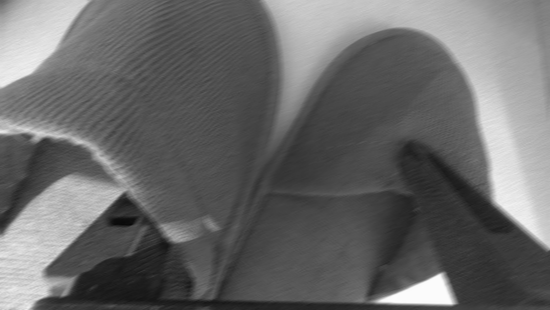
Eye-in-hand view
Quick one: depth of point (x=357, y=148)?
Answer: approx. 137 millimetres
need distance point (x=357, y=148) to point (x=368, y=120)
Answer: approx. 15 millimetres
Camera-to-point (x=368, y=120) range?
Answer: approx. 136 millimetres
